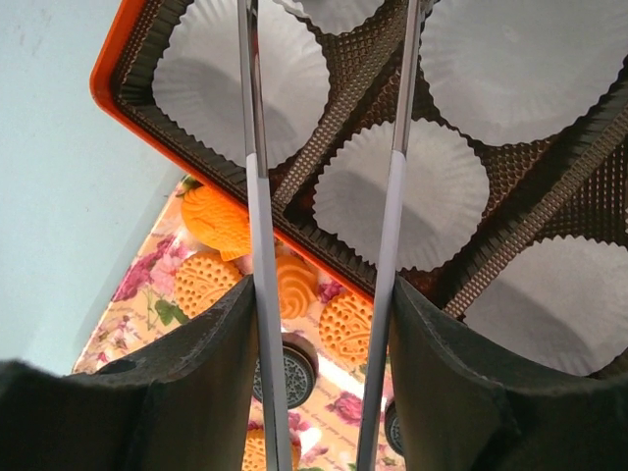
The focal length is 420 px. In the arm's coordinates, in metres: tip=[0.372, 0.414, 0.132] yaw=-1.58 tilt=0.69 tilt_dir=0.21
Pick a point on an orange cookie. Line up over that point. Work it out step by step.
Orange cookie: at (207, 275)
Spot straight below the gripper: (353, 230)
Gap right in the picture ≈ -0.093 m
Gap up in the picture ≈ -0.035 m
Picture right, in the arm's axes = (cos(yaw), sin(yaw)) = (cos(-1.58), sin(-1.58)) = (-0.009, -1.000)
Picture up, in the arm's axes = (-sin(yaw), cos(yaw)) = (1.000, -0.009)
Move = gap right × picture right + gap up × picture up = -0.093 × (-0.009, -1.000) + (-0.035) × (1.000, -0.009) = (-0.034, 0.093) m
Target = tip + move = (0.372, 0.414) + (-0.034, 0.093) = (0.338, 0.507) m
Distance to move = √((-0.034)² + 0.093²) = 0.099 m
Lined up to begin with (within 0.02 m)? 0.099 ≥ 0.02, so no
